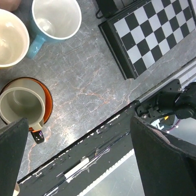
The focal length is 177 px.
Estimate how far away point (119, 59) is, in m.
0.45
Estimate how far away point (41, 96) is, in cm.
25.3
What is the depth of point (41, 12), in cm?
33.4
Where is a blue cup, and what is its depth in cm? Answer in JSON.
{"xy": [56, 18], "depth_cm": 34.0}
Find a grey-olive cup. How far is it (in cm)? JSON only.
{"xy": [21, 104], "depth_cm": 28.1}
